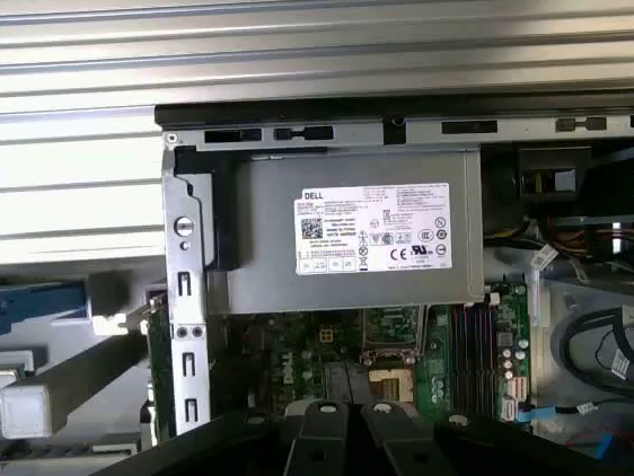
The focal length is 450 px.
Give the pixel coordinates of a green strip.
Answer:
[158,362]

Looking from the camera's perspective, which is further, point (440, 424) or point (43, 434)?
point (43, 434)

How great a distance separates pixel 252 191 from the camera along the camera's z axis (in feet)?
0.730

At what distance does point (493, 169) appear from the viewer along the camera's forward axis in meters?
0.377

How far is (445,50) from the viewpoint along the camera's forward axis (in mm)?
379

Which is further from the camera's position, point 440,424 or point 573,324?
point 573,324

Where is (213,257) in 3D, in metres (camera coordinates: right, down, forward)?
(-0.048, 0.009, 0.209)

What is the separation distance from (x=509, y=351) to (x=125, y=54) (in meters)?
0.402

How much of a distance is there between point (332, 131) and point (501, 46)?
0.815 ft

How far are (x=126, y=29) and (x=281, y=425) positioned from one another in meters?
0.378

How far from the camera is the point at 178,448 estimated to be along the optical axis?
0.095 meters

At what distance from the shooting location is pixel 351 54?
0.379 meters

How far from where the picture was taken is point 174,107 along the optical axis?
21.0 centimetres

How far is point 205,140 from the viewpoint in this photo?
21.2 cm

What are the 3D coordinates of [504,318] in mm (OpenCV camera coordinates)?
(156, 67, 368)

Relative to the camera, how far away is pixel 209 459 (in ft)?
0.302

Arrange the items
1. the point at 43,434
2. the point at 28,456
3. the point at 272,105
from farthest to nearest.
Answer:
the point at 28,456 > the point at 43,434 > the point at 272,105

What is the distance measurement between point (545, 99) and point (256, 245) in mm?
155
